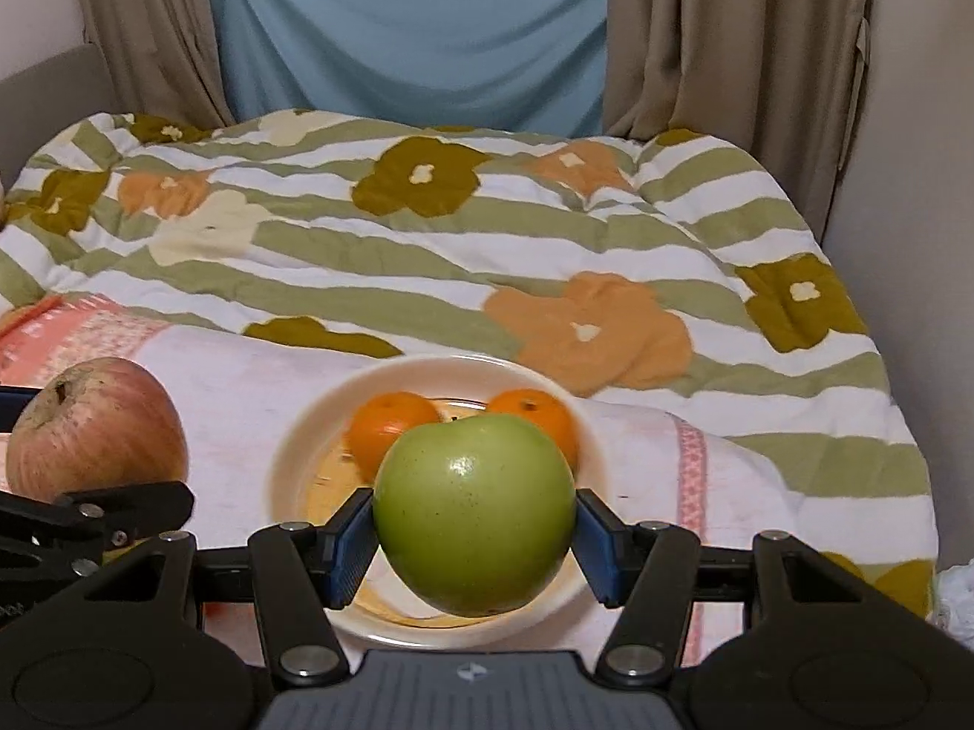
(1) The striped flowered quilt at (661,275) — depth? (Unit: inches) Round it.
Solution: 30 in
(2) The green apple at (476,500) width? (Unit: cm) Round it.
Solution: 5 cm
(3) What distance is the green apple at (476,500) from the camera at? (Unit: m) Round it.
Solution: 0.12 m
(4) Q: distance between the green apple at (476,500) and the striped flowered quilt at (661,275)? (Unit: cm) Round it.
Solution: 73 cm
